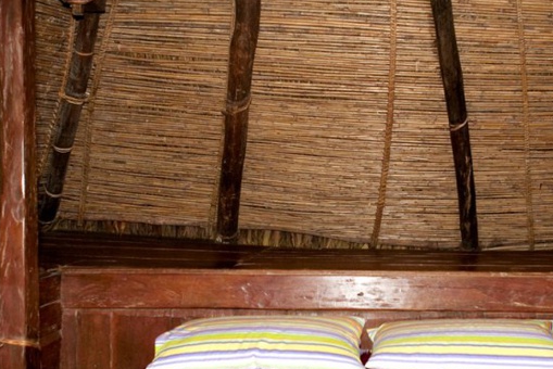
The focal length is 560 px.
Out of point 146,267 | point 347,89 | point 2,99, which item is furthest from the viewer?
point 347,89

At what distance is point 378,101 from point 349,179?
0.49 m

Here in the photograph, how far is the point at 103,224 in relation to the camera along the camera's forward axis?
3669mm

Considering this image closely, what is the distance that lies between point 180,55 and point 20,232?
1413mm

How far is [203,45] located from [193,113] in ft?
1.27

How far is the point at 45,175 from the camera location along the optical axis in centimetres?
348

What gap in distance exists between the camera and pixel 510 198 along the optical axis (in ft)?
10.3

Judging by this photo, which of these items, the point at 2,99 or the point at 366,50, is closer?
the point at 2,99

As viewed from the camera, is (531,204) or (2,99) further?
(531,204)

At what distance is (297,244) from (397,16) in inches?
56.2

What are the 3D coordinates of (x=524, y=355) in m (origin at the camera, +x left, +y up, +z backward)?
(-0.88, -0.61, -1.88)

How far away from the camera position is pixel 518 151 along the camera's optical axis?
120 inches

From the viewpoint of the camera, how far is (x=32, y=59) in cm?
215

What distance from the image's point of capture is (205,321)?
7.30ft

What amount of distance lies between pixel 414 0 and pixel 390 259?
1.33 meters

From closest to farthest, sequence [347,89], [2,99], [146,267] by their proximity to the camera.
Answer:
1. [2,99]
2. [146,267]
3. [347,89]

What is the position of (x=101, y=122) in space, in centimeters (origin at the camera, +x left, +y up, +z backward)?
(98, 35, -339)

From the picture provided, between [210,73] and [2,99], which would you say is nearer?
[2,99]

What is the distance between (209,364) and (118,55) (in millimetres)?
1898

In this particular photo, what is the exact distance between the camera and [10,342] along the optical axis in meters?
2.11

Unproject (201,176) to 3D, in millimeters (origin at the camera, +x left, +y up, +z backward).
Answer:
(425, 45, -3395)

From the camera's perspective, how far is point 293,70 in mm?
3081

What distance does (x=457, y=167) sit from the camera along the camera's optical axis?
3.01 m
